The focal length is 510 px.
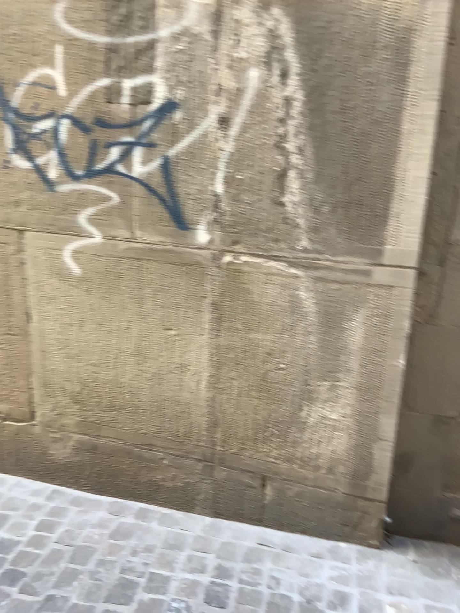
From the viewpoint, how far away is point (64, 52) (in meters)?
1.85

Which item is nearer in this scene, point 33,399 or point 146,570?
point 146,570

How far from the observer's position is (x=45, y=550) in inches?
79.1

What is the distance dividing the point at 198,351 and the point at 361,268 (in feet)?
2.31

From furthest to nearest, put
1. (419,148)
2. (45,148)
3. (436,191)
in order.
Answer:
(45,148), (436,191), (419,148)

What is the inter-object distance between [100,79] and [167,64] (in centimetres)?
27

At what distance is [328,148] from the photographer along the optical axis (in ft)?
5.49

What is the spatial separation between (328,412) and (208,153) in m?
1.04

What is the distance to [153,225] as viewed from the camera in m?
1.92

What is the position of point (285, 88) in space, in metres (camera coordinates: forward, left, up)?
(1.66, -0.18, 0.70)

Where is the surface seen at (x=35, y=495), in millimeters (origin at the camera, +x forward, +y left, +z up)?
(2316, 885, -867)

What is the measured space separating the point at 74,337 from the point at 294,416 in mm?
978

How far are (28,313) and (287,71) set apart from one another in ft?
4.71

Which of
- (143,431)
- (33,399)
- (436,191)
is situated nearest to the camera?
(436,191)

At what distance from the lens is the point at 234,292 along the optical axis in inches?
74.8

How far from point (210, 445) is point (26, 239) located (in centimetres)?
115

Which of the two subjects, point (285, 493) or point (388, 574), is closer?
point (388, 574)

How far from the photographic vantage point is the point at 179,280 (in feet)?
6.40

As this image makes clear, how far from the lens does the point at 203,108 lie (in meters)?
1.75

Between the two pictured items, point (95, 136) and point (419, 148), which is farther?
point (95, 136)

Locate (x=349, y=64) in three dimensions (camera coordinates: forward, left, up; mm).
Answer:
(1590, -370, 749)

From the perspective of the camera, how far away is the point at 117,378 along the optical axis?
85.0 inches

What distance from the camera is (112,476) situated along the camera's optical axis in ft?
7.54
